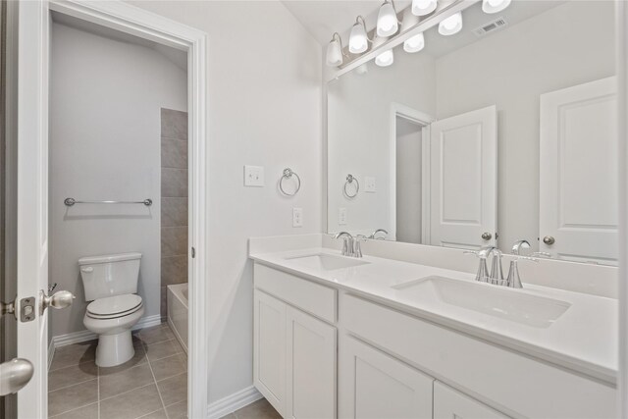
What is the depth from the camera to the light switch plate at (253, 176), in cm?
168.8
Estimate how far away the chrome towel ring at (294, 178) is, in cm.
182.4
